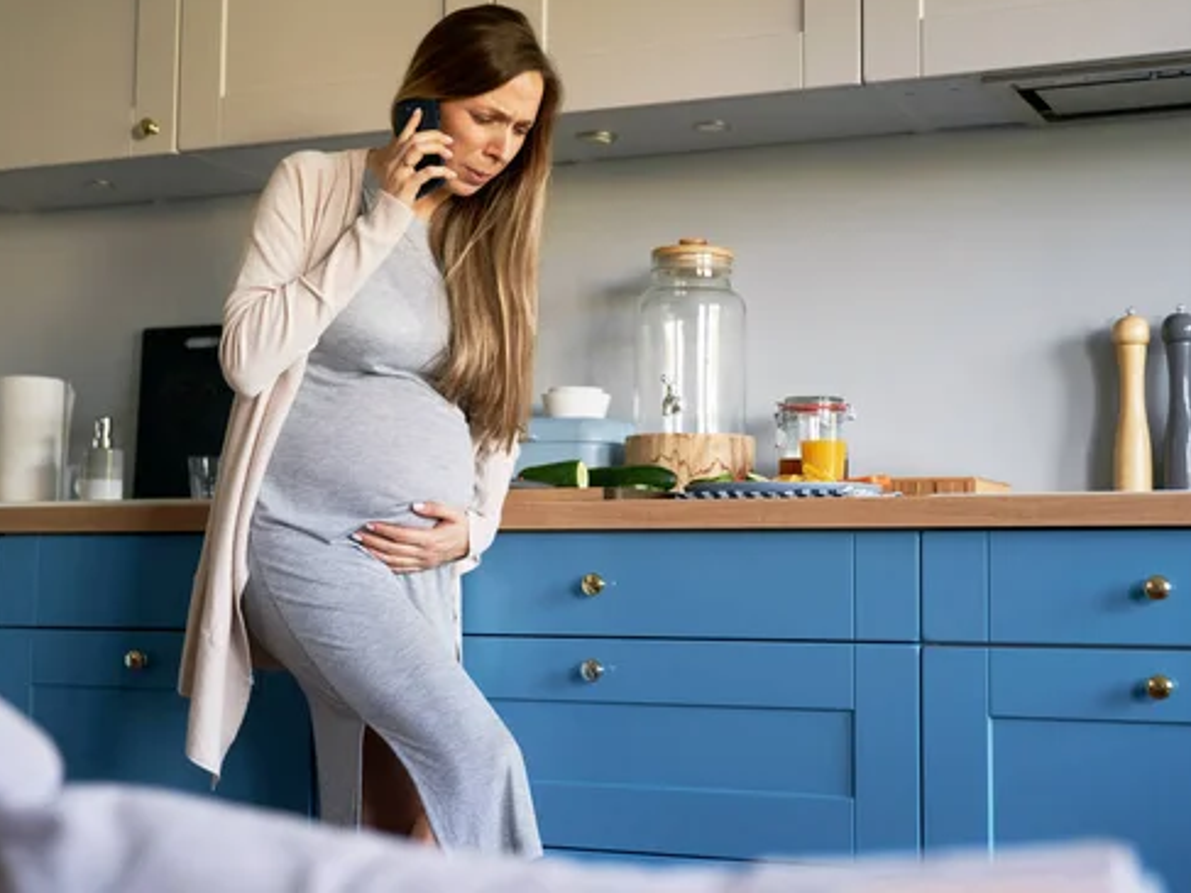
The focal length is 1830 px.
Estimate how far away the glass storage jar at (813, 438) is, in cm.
290.6
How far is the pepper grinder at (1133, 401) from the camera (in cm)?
278.7
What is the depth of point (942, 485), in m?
2.769
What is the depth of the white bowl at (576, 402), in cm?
303.9
